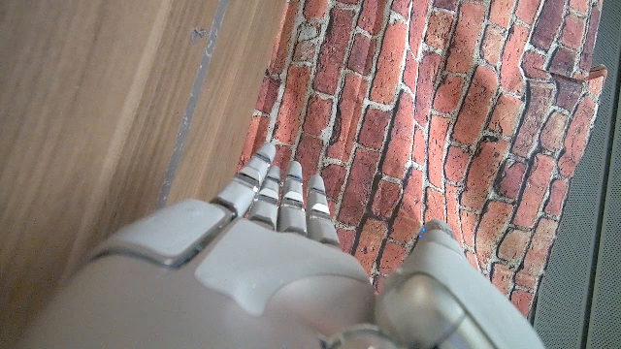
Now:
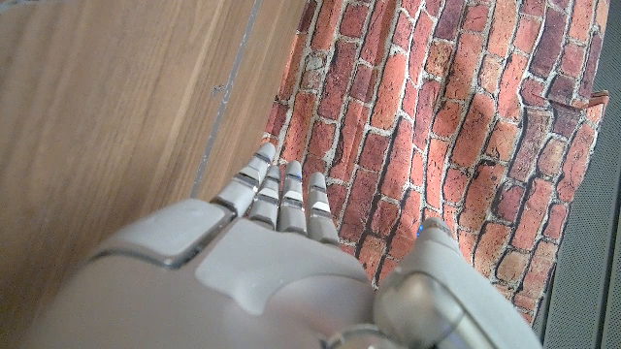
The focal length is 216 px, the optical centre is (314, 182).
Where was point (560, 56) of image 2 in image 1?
[561, 28]
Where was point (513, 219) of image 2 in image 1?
[515, 197]
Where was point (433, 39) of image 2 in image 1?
[433, 9]
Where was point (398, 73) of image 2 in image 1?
[398, 42]
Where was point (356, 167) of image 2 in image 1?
[355, 145]
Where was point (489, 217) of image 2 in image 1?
[491, 195]
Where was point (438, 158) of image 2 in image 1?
[439, 136]
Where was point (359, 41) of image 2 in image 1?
[356, 8]
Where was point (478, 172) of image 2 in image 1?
[480, 149]
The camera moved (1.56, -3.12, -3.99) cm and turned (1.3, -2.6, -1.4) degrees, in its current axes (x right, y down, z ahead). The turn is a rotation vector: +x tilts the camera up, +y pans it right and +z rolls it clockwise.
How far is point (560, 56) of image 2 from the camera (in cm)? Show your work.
Match in image 1: (561, 28)
Lens distortion: small, but non-square pixels can throw off triangulation
Estimated depth ~ 58.5 cm
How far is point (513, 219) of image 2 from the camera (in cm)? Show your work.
Match in image 1: (515, 197)
Lens distortion: small
Corrected for the turn = (515, 197) rotated by (-1.3, 2.6, 1.4) degrees = (534, 208)
Shift in x = 534 - 513 = 21 px
Pixels from centre = 534 - 314 = 220 px
Depth = (focal length * move right - pixels from centre * move ahead) / shift = (216 * 1.56 - 220 * (-3.99)) / 21 = (336.96 - (-877.8)) / 21 = 1214.76 / 21 = 57.8 cm
